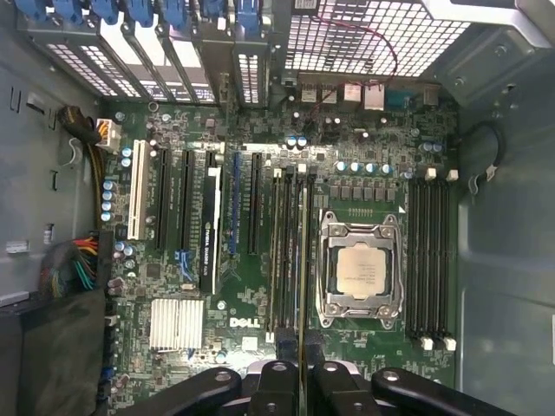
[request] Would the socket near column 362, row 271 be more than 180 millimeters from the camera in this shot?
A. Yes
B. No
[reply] A. Yes
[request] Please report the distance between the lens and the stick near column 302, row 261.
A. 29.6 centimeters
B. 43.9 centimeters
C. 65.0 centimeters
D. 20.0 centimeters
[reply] A. 29.6 centimeters
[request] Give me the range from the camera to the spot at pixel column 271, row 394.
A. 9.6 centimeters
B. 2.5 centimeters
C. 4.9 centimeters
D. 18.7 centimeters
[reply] A. 9.6 centimeters
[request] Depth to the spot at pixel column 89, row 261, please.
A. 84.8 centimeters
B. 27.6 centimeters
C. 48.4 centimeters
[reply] B. 27.6 centimeters
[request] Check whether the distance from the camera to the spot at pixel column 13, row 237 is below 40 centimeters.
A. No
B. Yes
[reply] B. Yes
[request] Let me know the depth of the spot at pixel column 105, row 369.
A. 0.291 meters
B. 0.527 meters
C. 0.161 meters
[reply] A. 0.291 meters
